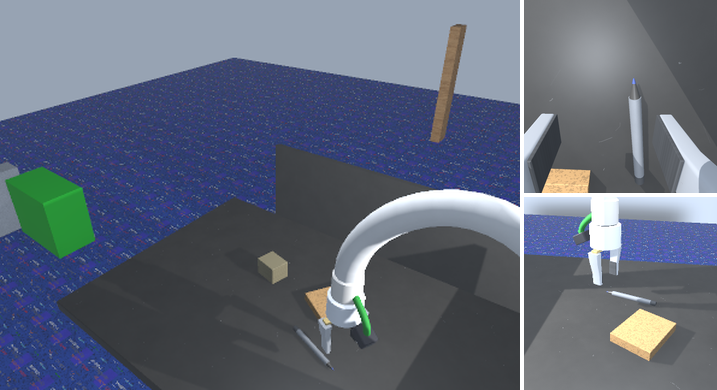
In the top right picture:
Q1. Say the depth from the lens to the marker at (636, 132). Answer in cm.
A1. 16cm.

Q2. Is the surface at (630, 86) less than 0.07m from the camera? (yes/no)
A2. No.

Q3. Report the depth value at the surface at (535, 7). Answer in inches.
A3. 5in.

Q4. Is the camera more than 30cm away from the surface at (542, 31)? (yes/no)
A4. No.

